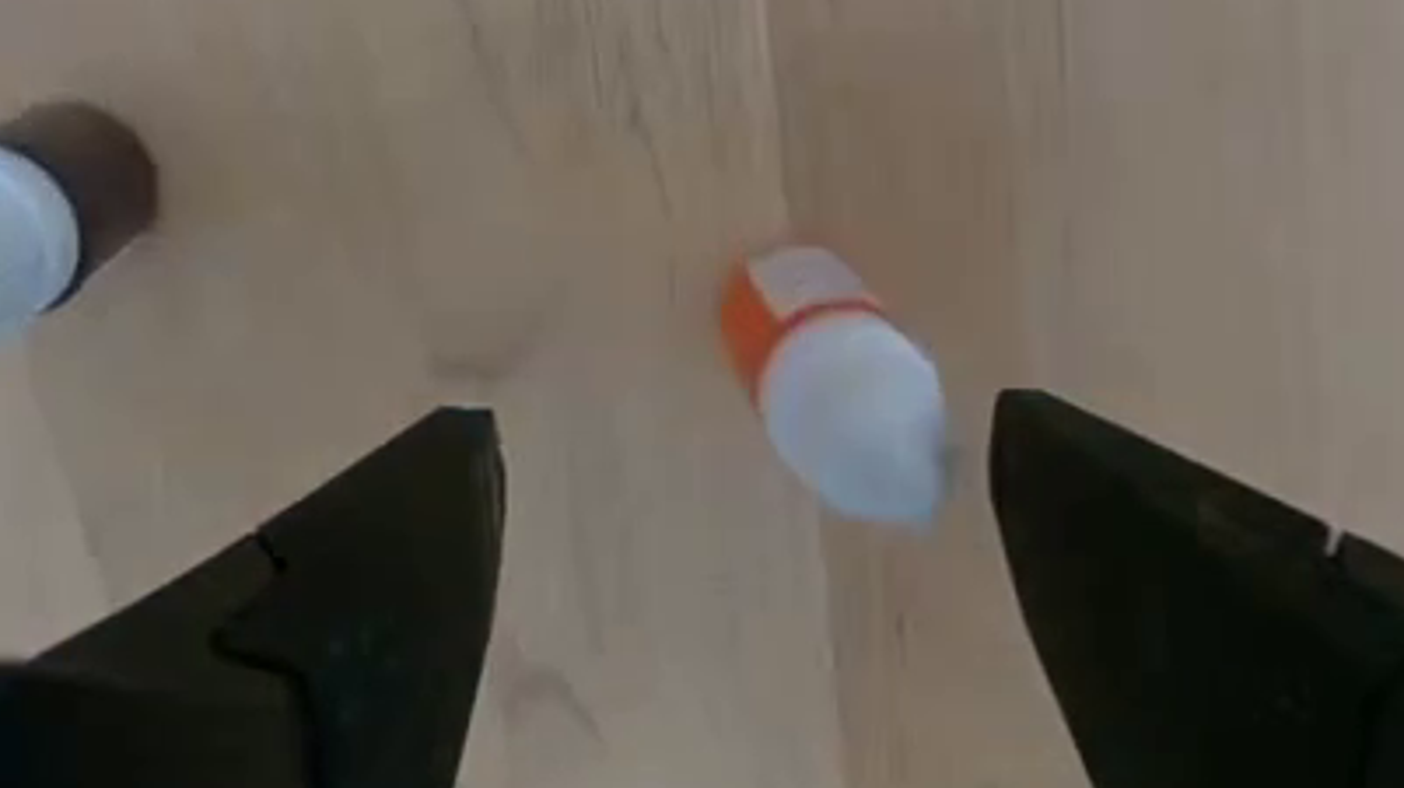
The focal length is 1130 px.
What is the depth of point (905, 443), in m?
0.10
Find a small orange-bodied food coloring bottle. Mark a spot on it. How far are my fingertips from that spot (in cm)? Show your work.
Where the fingertips would meet: pixel (756, 434), depth ≈ 10.9 cm
Small orange-bodied food coloring bottle: pixel (842, 386), depth ≈ 10.3 cm
Forward = object depth - fingertip depth = 10.3 - 10.9 = -0.6 cm
Right of the fingertips ≈ 0.7 cm
Down from the fingertips ≈ -0.5 cm
Distance = √(forward² + right² + down²) = √((-0.6)² + 0.7² + (-0.5)²) = 1.0 cm
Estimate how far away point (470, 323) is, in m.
0.13
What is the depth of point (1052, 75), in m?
0.13
